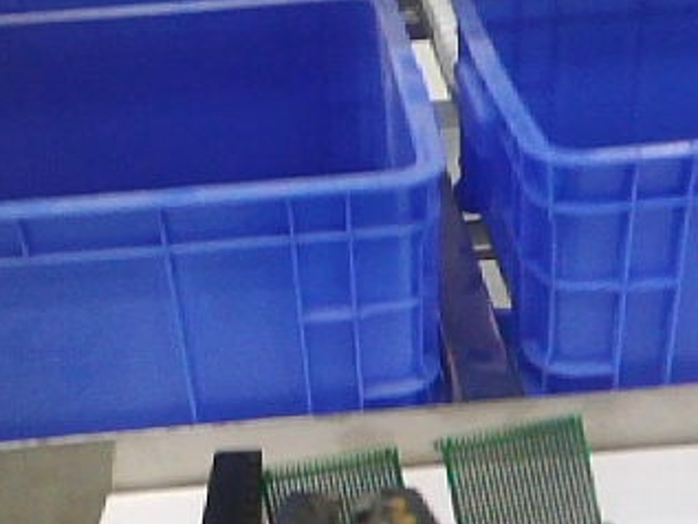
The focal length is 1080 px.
If you stretched a string from the spot at pixel <690, 393> straight to the spot at pixel <124, 71>, how long would it be (centimeters)? 46
How far off is the spot at pixel <690, 393> from whoever took this picture (centimeters)? 60
Please identify which of the spot at pixel <551, 122> and the spot at pixel <9, 238> is nearest the camera. spot at pixel <9, 238>
